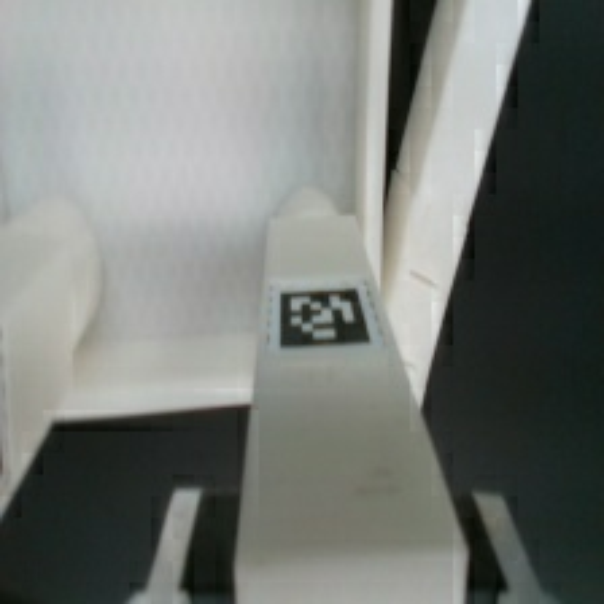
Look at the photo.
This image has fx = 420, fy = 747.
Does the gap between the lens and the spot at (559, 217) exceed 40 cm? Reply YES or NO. NO
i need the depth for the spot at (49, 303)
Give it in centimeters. 14.0 cm
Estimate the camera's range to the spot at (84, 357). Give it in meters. 0.177 m
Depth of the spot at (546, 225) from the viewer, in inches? 7.3 in
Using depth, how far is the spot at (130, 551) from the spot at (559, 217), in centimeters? 21.5 cm
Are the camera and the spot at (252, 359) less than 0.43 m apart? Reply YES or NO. YES
